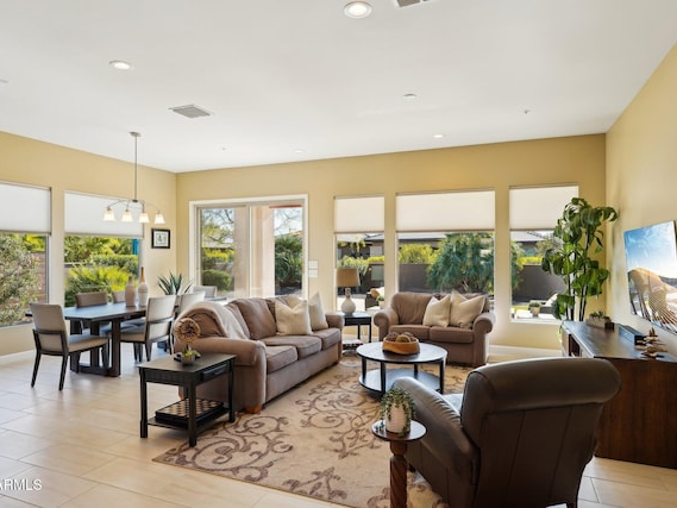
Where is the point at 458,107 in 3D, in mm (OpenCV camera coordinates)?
(1298, -1583, 4779)

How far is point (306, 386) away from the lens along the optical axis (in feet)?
15.6

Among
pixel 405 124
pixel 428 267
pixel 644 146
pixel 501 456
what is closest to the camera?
pixel 501 456

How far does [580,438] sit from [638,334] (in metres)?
2.09

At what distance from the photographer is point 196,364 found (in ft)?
11.4

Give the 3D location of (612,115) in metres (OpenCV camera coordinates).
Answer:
(3.12, -1.58, 5.05)

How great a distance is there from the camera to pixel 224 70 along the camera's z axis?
383 centimetres

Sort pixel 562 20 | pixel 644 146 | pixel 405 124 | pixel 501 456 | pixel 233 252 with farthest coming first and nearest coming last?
pixel 233 252 > pixel 405 124 > pixel 644 146 > pixel 562 20 > pixel 501 456

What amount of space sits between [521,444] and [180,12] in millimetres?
3254

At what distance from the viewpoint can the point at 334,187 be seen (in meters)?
7.26

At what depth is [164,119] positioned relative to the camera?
517 cm

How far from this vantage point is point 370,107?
15.7 ft

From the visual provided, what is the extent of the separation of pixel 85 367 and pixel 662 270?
235 inches

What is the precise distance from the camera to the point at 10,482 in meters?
2.77

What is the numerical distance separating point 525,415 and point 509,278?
4517mm

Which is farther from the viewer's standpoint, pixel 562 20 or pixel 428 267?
pixel 428 267

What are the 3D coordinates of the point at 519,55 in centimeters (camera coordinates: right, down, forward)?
(146, -160, 357)

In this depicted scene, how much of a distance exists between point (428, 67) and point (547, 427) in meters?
2.96

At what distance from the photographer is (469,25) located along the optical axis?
3.11m

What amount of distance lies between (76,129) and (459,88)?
465 centimetres

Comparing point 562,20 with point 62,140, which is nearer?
point 562,20

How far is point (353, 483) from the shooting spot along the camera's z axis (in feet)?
9.11
